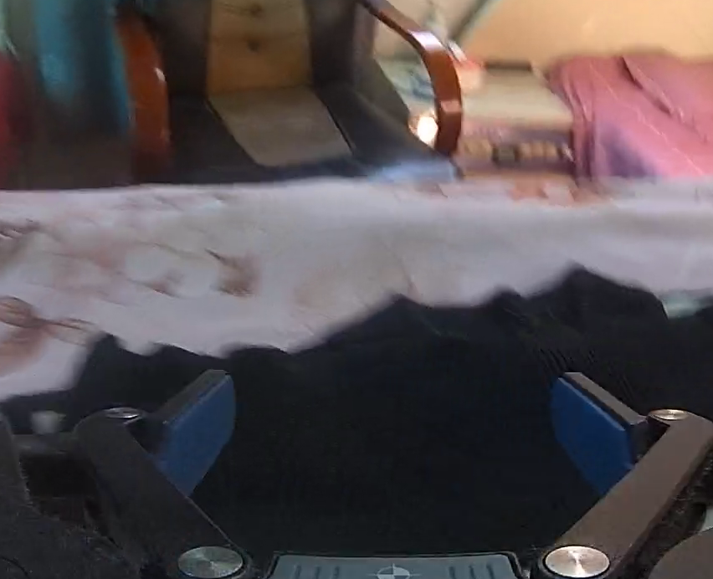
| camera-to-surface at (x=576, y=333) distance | 25.4 cm. |
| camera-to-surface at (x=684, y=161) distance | 121.1 cm. |
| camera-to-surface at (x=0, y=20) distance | 115.5 cm. |
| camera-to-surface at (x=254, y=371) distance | 21.7 cm. |
